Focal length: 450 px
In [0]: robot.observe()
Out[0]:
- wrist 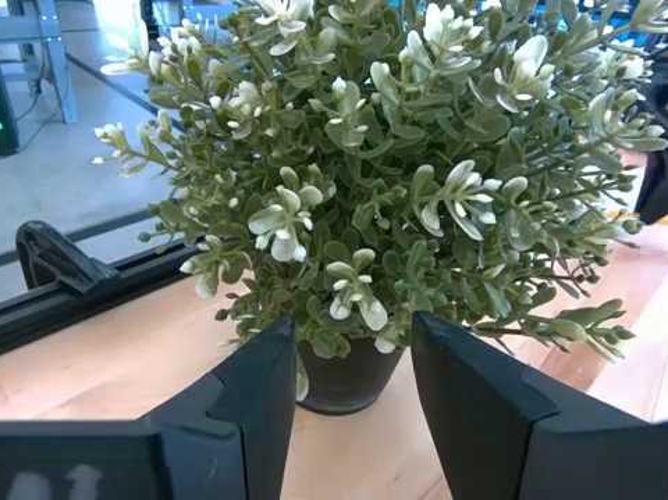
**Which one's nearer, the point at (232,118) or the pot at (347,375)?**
point at (232,118)

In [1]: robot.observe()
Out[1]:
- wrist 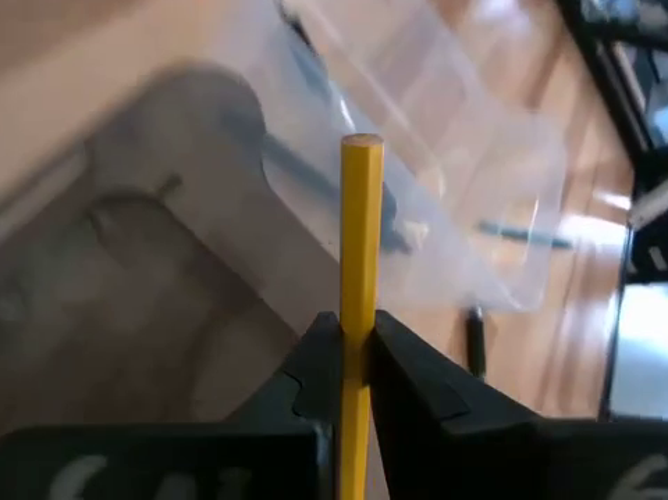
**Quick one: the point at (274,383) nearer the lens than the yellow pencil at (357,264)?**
Yes

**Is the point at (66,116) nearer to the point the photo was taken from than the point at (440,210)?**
Yes

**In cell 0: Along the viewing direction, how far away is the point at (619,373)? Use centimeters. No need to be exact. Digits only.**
29

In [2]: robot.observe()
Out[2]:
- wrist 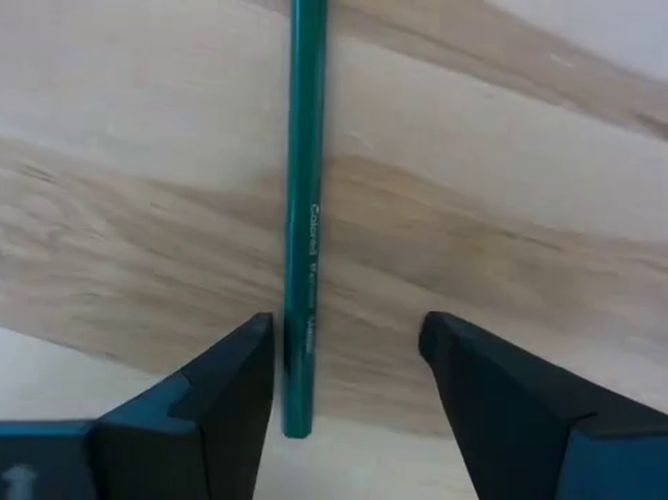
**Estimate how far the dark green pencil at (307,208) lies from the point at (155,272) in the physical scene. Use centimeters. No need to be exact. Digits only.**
4

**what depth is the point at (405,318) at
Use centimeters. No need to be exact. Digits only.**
10

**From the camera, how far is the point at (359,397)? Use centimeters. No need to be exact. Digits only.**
11

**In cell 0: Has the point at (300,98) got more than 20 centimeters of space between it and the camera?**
No

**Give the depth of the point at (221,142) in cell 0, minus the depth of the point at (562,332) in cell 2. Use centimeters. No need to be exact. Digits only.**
4

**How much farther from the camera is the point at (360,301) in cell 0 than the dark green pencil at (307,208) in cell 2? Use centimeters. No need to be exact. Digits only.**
2

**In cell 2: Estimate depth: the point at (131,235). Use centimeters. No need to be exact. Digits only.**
9

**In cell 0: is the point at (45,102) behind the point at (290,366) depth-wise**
Yes

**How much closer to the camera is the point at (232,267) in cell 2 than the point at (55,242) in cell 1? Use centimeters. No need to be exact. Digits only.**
6

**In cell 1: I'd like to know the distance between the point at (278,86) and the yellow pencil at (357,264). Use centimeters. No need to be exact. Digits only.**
19

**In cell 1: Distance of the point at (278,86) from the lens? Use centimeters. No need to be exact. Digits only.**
25

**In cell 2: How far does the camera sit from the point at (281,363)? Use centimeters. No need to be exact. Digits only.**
10

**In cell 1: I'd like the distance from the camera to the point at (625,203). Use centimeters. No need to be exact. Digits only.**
63

